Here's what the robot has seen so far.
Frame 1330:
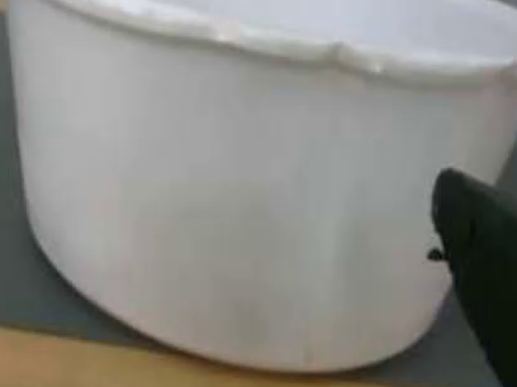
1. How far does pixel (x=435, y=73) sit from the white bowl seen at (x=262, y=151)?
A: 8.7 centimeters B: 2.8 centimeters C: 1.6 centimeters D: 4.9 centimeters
D
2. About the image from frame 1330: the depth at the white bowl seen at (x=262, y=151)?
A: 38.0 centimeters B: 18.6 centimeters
B
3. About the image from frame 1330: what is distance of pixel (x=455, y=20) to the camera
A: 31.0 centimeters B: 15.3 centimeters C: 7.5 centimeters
A
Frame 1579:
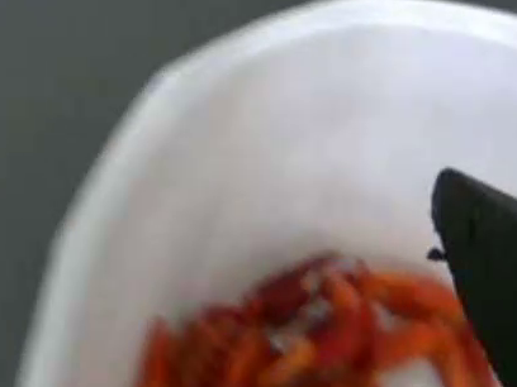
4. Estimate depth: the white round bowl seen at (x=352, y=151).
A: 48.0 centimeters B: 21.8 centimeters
B
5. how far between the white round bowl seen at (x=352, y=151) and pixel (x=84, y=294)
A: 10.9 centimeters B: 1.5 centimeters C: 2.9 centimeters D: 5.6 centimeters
A
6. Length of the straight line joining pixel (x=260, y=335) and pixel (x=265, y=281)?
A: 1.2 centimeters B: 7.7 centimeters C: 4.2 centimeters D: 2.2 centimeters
D
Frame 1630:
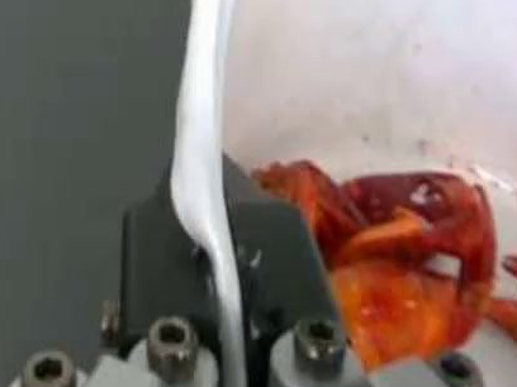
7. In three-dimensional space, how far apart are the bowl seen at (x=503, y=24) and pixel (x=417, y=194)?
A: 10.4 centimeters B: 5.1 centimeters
B
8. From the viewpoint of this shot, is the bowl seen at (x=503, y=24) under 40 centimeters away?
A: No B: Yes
B
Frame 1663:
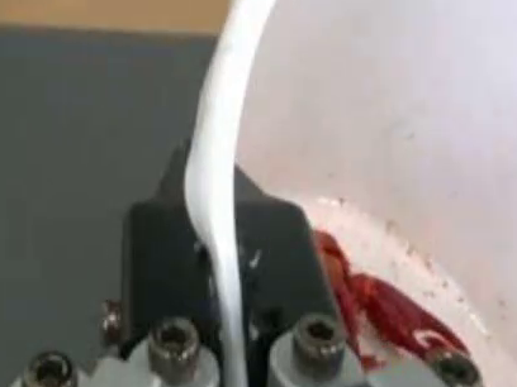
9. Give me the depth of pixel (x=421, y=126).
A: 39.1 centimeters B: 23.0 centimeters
B
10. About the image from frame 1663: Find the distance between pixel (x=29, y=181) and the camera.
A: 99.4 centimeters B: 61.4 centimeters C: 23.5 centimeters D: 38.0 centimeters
D
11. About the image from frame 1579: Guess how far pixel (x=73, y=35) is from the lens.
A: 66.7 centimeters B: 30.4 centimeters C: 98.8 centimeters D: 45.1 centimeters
B
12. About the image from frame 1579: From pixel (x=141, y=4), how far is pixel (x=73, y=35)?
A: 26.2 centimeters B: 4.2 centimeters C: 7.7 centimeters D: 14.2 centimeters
B
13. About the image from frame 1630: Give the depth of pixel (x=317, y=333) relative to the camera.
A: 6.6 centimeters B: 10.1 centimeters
B
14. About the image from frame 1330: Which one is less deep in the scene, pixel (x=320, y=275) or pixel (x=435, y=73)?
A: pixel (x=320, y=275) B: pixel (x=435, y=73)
B
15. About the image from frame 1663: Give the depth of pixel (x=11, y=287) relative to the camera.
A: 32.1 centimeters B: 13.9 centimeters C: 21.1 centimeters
A
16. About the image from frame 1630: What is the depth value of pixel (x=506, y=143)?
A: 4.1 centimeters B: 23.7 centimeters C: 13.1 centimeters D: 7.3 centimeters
B
